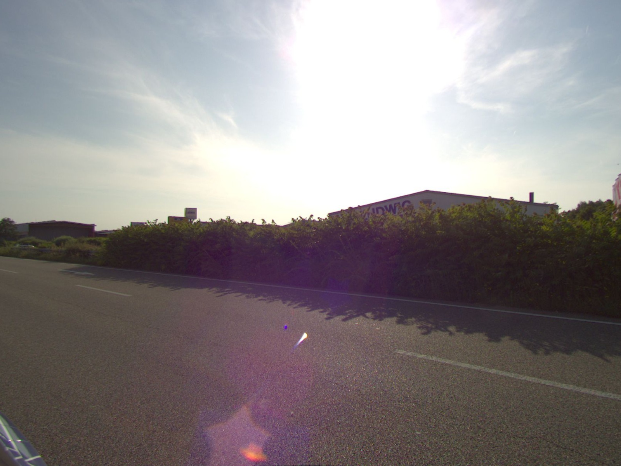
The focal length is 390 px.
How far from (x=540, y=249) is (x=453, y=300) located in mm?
2054

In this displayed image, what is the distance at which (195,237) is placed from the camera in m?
16.7

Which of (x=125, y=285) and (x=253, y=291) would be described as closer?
(x=253, y=291)

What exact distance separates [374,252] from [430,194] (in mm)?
44388

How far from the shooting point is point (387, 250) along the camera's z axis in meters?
10.6

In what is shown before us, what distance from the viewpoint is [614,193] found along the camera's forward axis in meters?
34.0

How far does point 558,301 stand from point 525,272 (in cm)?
86

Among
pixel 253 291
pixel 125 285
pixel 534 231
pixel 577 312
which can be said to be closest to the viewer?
pixel 577 312

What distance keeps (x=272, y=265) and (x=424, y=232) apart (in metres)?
5.78

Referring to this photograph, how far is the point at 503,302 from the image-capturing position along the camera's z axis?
812 centimetres

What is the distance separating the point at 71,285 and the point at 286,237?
7.46 m

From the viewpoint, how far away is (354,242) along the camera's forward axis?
38.6 feet

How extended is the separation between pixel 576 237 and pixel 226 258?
36.8 ft

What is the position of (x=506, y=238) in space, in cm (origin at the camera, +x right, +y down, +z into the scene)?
(444, 11, 882)

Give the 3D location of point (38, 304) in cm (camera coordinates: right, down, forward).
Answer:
(-657, 167, 931)

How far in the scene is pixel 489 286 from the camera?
28.9 feet

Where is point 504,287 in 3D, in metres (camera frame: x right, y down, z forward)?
(4.20, 1.14, 8.42)

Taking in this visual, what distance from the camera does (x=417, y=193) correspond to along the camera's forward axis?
53.5m

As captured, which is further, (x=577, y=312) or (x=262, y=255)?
(x=262, y=255)

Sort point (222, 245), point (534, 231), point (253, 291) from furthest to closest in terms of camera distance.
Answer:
1. point (222, 245)
2. point (253, 291)
3. point (534, 231)

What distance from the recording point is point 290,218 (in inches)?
532

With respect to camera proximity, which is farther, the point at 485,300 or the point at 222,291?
the point at 222,291

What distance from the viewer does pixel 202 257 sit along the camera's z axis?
15.8m
